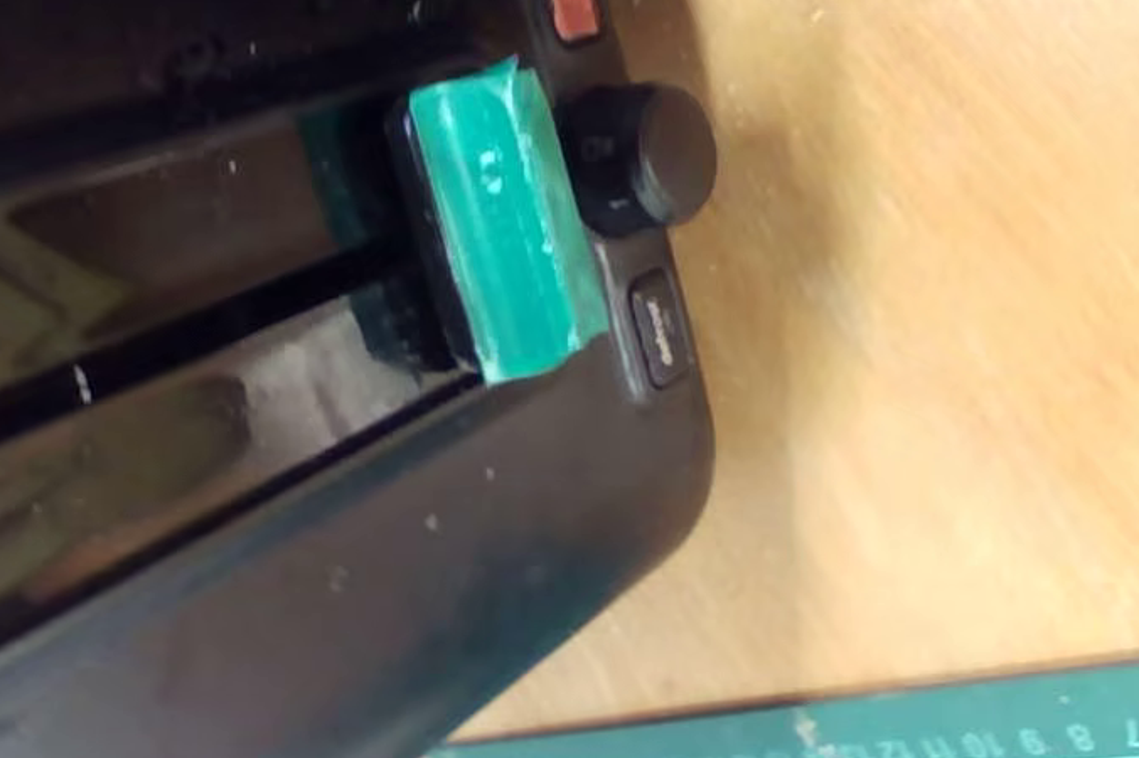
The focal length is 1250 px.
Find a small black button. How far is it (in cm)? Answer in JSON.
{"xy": [656, 307], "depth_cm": 31.8}
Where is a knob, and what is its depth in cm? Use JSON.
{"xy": [641, 147], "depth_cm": 28.7}
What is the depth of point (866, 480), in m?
0.355
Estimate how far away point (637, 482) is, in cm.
31.8
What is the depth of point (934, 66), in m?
0.301
